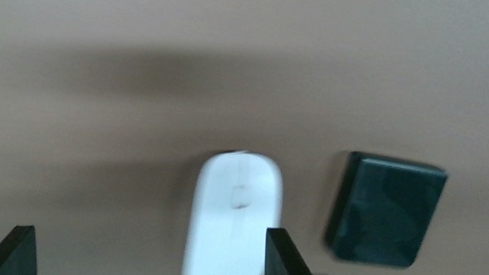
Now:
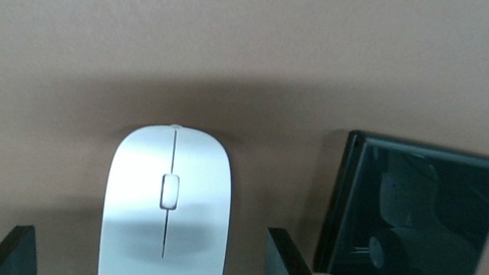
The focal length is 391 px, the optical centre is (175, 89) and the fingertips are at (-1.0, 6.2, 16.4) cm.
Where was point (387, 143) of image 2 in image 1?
[376, 161]
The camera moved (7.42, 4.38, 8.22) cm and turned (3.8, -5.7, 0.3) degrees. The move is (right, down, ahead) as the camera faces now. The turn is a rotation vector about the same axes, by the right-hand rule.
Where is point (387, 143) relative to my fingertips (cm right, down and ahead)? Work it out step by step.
In image 1: (376, 161)
Lens distortion: small
With the camera's turn undone = (376, 161) rotated by (-3.8, 5.7, -0.3) degrees = (432, 192)
Disparity in y = 192 - 143 = 49 px
Pixels from centre = 192 - 89 = 103 px
Depth = (focal length * move down - pixels from centre * move ahead) / disparity = (391 * 4.38 - 103 * 8.22) / 49 = (1712.58 - 846.66) / 49 = 865.92 / 49 = 17.7 cm
Right of the camera = (x - centre x) * depth / focal length = (387 - 175) * 17.7 / 391 = 9.6 cm
Down from the camera = (y - centre y) * depth / focal length = (143 - 89) * 17.7 / 391 = 2.4 cm
Offset = (right, down, depth) - fingertips = (9.6, 2.4, 17.7) - (-1.0, 6.2, 16.4) = (10.6, -3.8, 1.3) cm
Between the fingers? no
